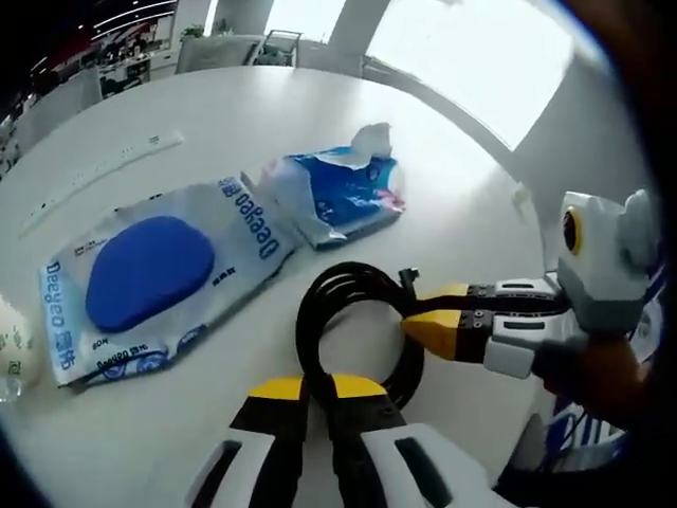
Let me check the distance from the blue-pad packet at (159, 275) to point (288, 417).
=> Close to 0.132m.
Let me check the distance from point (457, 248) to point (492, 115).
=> Close to 1.708m.
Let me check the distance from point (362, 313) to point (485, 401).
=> Close to 0.162m.
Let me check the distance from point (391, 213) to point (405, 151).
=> Close to 0.184m.
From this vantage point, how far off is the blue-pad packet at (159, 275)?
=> Its depth is about 0.127m.
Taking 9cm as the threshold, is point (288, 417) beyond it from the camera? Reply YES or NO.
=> NO
